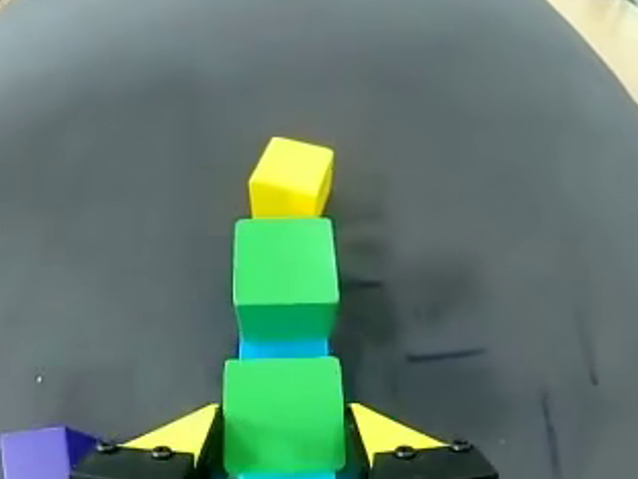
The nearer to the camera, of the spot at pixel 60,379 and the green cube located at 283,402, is the green cube located at 283,402.
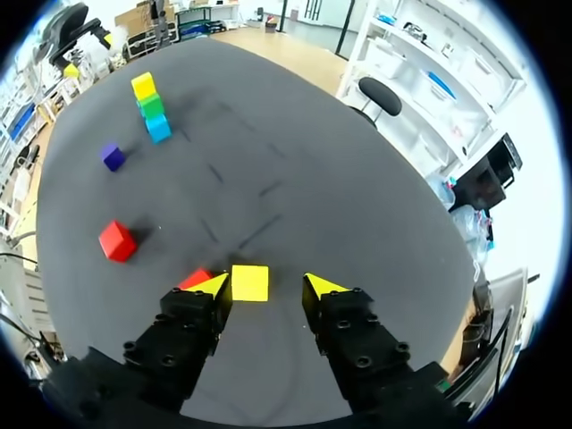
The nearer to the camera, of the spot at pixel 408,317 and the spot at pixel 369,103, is the spot at pixel 408,317.
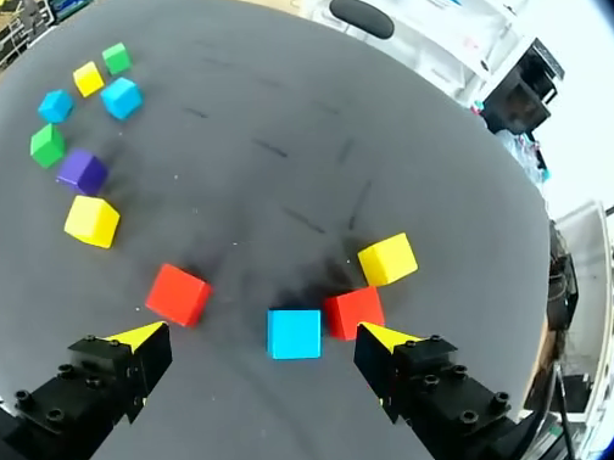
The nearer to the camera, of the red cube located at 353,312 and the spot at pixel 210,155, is the red cube located at 353,312.
